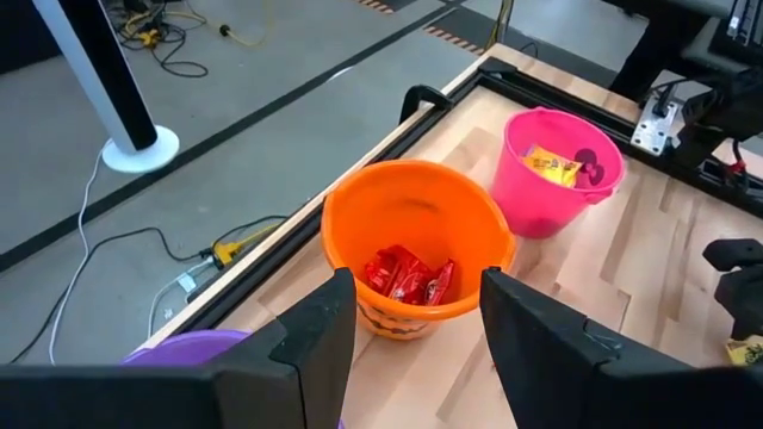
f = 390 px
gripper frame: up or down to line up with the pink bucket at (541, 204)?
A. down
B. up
A
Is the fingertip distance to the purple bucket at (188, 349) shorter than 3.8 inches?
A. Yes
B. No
B
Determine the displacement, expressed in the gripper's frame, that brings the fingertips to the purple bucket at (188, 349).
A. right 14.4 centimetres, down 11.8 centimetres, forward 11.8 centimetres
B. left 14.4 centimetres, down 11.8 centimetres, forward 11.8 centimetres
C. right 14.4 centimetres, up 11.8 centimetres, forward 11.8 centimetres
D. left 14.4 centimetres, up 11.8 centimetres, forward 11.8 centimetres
B
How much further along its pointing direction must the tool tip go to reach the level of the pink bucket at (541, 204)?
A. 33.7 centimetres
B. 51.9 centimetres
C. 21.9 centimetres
A
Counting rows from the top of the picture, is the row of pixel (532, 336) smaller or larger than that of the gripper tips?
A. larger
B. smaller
A
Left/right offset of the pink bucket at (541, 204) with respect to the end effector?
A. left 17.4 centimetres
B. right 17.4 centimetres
B
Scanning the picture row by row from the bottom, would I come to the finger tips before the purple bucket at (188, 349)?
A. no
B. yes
A
